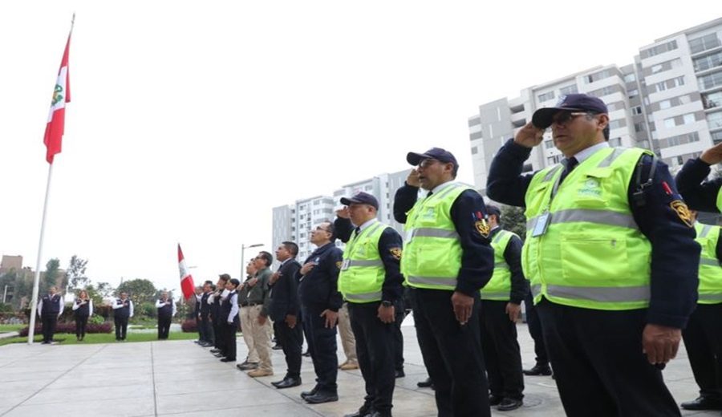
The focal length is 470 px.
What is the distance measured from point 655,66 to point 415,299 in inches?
2240

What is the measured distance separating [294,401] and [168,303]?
567 inches

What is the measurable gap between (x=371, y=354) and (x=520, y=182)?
196cm

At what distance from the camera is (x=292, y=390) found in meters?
5.45

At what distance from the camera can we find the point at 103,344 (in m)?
14.4

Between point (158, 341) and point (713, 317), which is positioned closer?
point (713, 317)

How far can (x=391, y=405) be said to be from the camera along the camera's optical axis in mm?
3748

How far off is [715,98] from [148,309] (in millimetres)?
60337

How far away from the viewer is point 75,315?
16312mm

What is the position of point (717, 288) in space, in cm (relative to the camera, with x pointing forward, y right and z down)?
(384, 292, 65)

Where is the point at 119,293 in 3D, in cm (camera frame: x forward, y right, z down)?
(1691, -870, 308)

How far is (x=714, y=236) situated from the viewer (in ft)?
13.3

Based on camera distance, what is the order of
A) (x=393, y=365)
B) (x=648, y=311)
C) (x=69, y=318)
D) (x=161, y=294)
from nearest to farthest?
(x=648, y=311) → (x=393, y=365) → (x=161, y=294) → (x=69, y=318)

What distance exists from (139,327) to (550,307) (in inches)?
1230

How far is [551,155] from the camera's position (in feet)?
159

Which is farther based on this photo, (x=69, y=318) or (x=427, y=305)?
(x=69, y=318)

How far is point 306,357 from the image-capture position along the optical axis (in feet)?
32.0

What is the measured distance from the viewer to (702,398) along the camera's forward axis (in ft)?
12.7

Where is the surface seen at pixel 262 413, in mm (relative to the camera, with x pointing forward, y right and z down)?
(4277, -897, 1871)

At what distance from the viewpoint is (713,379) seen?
3.94 metres

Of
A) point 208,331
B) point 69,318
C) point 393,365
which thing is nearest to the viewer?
point 393,365

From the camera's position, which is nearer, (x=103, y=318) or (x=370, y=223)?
(x=370, y=223)

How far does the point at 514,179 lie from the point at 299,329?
14.2 ft
